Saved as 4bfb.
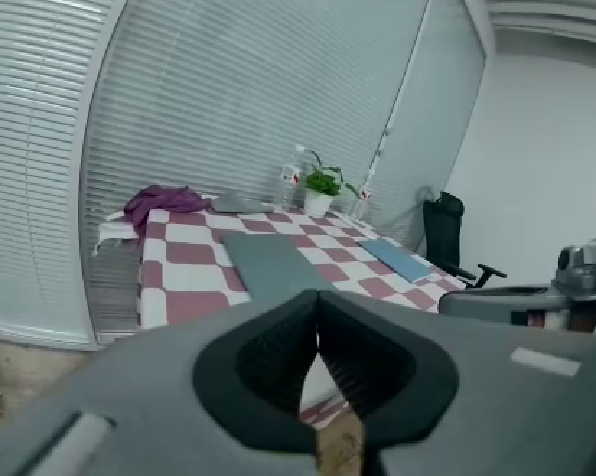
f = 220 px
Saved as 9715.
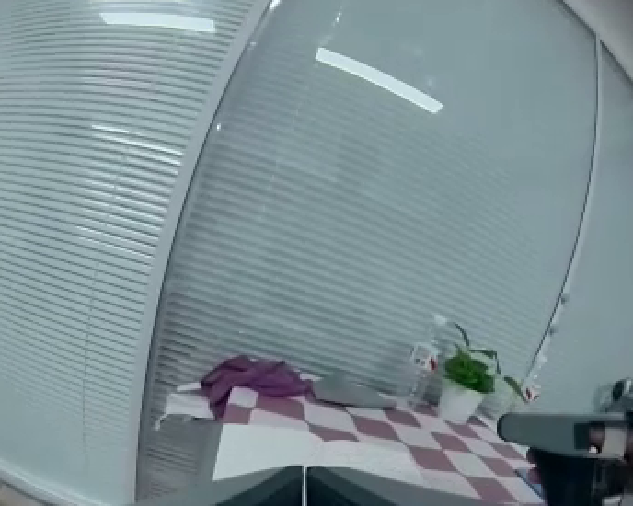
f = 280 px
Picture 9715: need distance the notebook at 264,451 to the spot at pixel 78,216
0.65 m

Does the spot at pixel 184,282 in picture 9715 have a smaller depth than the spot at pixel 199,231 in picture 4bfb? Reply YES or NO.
NO

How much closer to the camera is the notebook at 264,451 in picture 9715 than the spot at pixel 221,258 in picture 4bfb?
0.13 m

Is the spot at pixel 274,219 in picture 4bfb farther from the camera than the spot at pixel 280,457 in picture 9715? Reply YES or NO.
YES

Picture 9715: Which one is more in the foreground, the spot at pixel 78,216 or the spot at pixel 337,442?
The spot at pixel 337,442

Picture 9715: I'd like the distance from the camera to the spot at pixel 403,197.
0.67 m

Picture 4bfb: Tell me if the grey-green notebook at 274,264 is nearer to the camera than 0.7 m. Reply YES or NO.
YES

